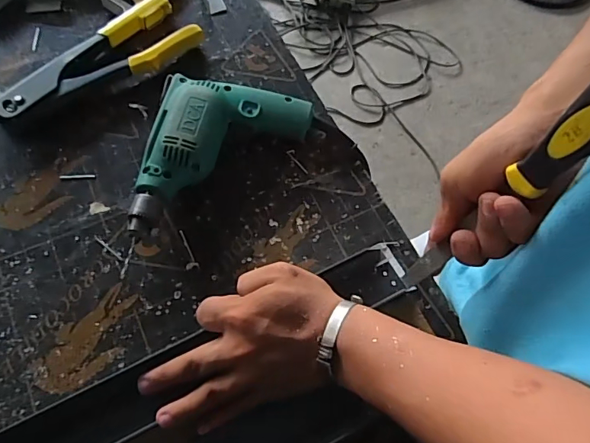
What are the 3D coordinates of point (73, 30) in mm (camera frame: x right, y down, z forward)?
(-279, -240, 551)

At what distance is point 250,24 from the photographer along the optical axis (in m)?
0.575

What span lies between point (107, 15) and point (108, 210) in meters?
0.271

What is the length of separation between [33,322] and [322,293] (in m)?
0.274

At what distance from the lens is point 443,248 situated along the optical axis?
36.2 cm

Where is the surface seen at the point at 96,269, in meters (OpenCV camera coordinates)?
(-0.195, 0.047, 0.442)

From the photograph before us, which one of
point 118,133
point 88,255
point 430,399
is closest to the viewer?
point 430,399

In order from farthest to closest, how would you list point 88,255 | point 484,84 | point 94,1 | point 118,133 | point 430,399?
point 484,84 > point 94,1 > point 118,133 > point 88,255 > point 430,399

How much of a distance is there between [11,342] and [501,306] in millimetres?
414

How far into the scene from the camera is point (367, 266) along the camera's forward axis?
1.362ft

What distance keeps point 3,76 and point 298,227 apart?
39.0 centimetres

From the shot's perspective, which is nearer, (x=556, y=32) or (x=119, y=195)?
(x=119, y=195)

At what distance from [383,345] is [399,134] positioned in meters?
1.277

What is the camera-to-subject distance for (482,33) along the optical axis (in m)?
1.727

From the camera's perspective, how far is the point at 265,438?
13.84 inches

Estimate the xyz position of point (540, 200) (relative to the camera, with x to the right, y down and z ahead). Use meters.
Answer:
(0.144, -0.012, 0.278)

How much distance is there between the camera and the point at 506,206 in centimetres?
27.9

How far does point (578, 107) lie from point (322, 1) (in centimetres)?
155.6

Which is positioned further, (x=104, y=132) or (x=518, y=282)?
(x=104, y=132)

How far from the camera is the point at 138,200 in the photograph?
1.374 feet

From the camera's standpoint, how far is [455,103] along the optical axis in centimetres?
157.0

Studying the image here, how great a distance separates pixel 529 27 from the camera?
69.38 inches

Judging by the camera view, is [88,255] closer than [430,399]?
No
